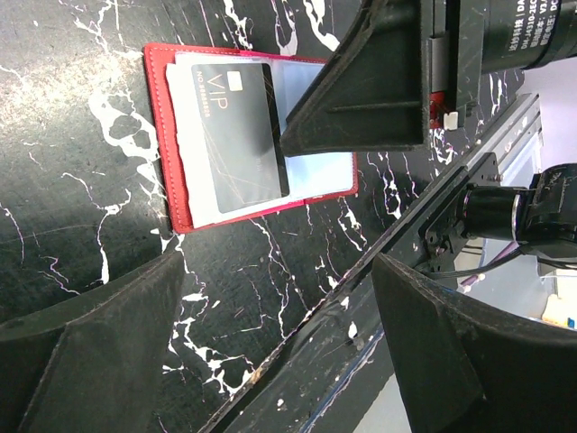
(1) Compare point (162, 198) with point (440, 380): which one is closer to the camera?
Solution: Comparing how far point (162, 198) and point (440, 380) are from the camera, the nearer is point (440, 380).
(2) For this image, determine the depth of point (465, 182).
Solution: The camera is separated from point (465, 182) by 42.4 centimeters.
(3) Give me the depth of point (356, 305).
Solution: Point (356, 305) is at a depth of 32.4 centimeters.
(4) How much farther from the viewer is point (241, 378) than point (144, 409)?
Solution: The distance from the camera to point (241, 378) exceeds that to point (144, 409) by 13.4 centimeters.
(5) What depth does the camera see point (267, 372) at?
Solution: From where the picture was taken, point (267, 372) is about 26.1 centimeters away.
(6) How much is the distance from point (267, 372) to point (356, 305)?
Solution: The segment joining point (267, 372) and point (356, 305) has a length of 10.7 centimeters.
(7) Distance of point (465, 182) relative to point (162, 198)?
Solution: Straight-line distance, point (162, 198) to point (465, 182): 36.8 centimeters.
